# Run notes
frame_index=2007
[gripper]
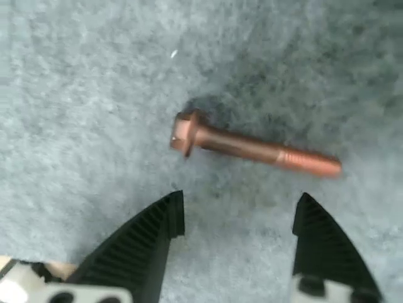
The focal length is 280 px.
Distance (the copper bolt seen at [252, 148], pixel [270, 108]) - 0.02 m
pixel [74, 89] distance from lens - 0.12 m
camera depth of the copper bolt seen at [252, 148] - 0.12 m
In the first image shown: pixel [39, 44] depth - 0.12 m
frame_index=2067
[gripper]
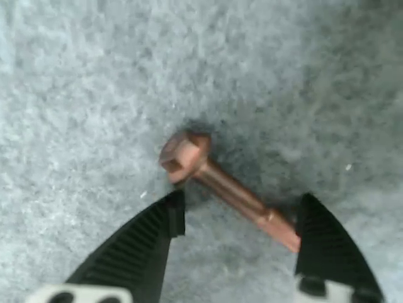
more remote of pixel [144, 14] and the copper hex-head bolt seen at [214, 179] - the copper hex-head bolt seen at [214, 179]
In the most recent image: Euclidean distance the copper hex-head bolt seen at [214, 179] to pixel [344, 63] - 0.06 m
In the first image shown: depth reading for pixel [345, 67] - 0.11 m
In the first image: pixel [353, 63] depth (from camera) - 0.11 m
